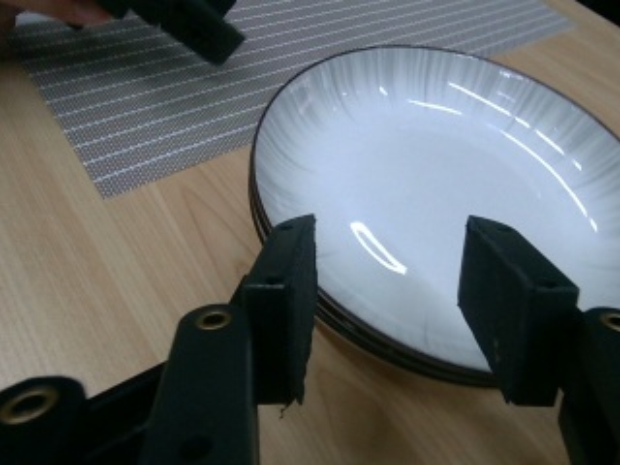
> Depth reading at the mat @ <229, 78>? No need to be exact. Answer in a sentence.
Looking through the camera, the mat @ <229, 78> is about 27 centimetres away.
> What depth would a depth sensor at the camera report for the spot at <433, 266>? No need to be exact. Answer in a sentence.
The camera is separated from the spot at <433, 266> by 19 centimetres.
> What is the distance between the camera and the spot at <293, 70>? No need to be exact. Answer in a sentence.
The distance between the lens and the spot at <293, 70> is 28 centimetres.
